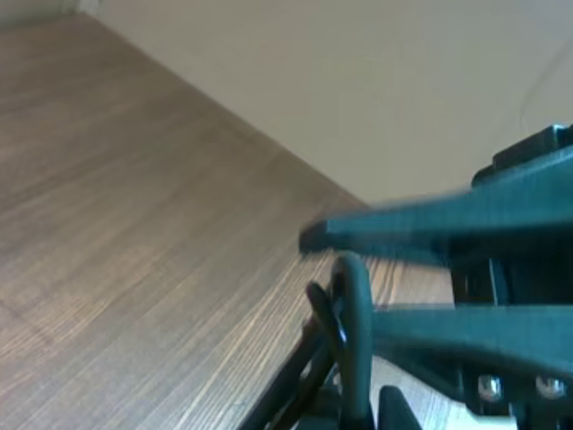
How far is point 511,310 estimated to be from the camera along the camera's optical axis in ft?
0.37

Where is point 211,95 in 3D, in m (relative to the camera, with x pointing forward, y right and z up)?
(0.883, -0.120, 0.196)

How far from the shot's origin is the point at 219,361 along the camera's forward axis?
1.746 ft

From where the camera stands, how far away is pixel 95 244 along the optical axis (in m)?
0.58

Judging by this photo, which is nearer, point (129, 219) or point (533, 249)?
point (533, 249)

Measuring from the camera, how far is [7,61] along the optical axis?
73.2 centimetres

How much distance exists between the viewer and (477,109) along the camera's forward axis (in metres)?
0.70

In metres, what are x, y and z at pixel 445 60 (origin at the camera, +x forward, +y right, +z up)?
(0.694, 0.218, 0.213)

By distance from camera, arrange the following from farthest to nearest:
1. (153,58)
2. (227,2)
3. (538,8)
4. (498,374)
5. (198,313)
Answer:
1. (153,58)
2. (227,2)
3. (538,8)
4. (198,313)
5. (498,374)

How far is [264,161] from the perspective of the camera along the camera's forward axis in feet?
2.68

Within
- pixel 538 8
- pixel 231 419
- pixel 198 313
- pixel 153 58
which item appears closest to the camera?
pixel 231 419

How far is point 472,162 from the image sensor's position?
2.433 feet

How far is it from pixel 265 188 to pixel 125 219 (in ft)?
0.72

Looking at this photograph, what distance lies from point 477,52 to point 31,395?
24.70 inches

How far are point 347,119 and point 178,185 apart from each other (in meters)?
0.27

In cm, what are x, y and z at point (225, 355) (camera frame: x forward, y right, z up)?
(54.2, -6.0, -14.3)

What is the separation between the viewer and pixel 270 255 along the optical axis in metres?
0.67

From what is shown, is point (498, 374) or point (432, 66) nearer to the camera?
point (498, 374)

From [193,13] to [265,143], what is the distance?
22.3cm

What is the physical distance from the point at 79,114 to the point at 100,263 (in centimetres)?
24.8

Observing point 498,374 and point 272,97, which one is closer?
point 498,374

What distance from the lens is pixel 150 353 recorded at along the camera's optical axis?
1.673ft

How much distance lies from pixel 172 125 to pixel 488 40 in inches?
17.98
